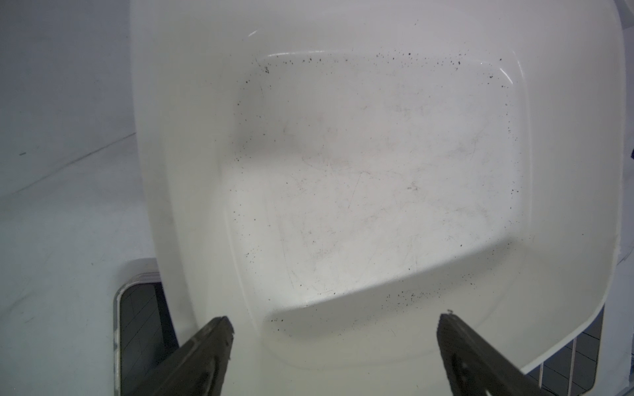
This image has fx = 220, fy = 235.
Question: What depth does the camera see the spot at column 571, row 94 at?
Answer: 220 mm.

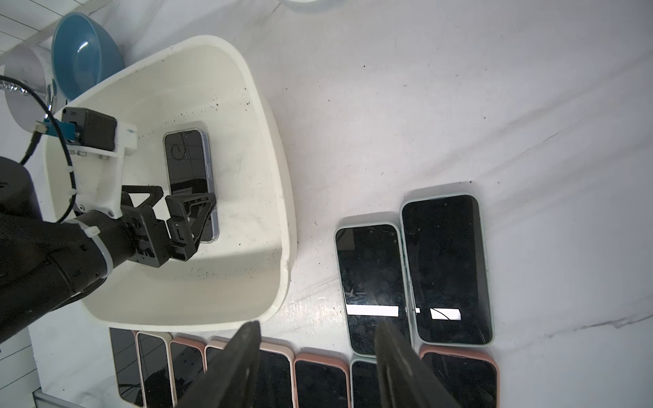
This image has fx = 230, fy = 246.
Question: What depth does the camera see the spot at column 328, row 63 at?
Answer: 260 mm.

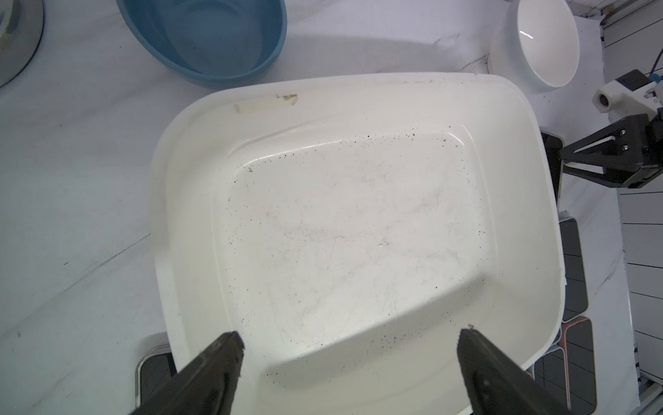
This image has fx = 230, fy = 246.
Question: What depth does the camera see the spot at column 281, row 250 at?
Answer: 230 mm.

